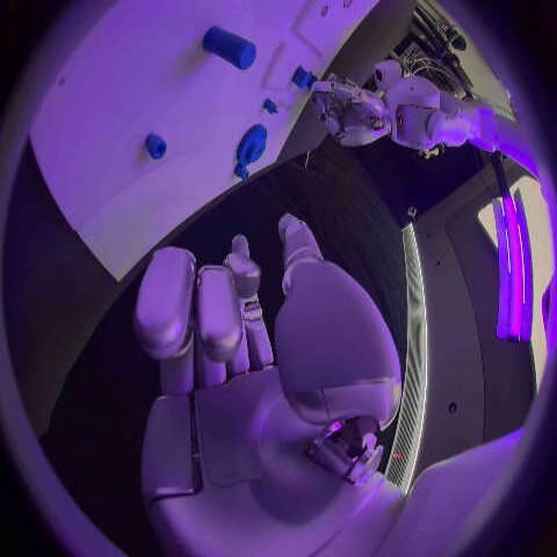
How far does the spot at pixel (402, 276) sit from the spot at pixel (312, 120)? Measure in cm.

182.1 centimeters.

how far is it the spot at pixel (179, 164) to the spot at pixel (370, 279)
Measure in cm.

125.9 centimeters.

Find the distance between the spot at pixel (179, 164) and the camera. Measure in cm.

12.9 centimeters.

